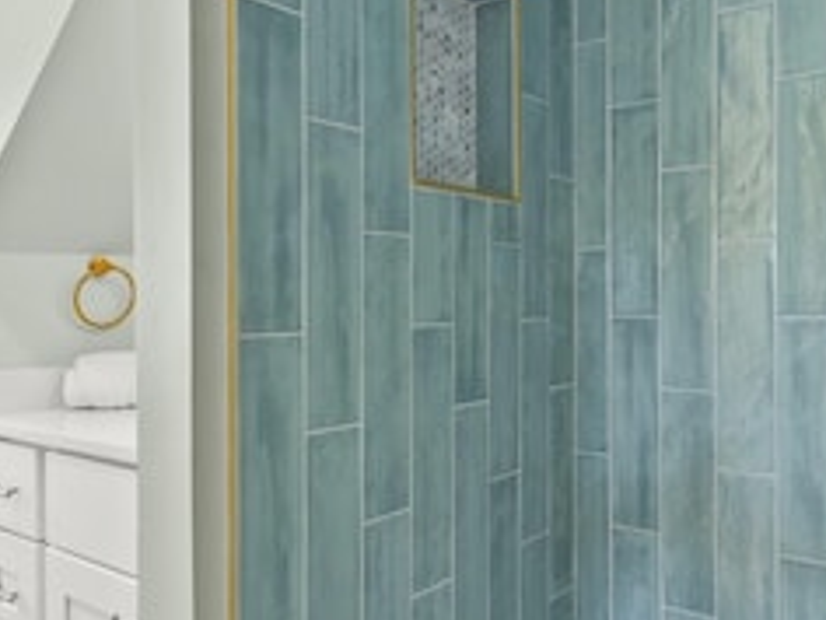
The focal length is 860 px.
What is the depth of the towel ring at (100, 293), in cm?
230.1
